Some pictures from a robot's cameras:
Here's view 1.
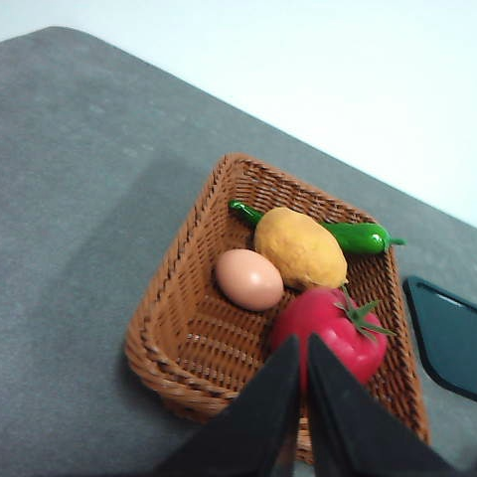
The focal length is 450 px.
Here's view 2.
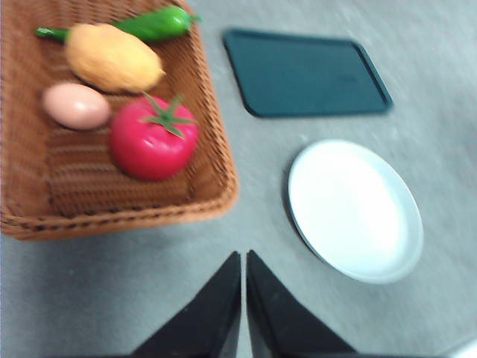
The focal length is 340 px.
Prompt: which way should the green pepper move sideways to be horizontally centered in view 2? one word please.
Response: Right

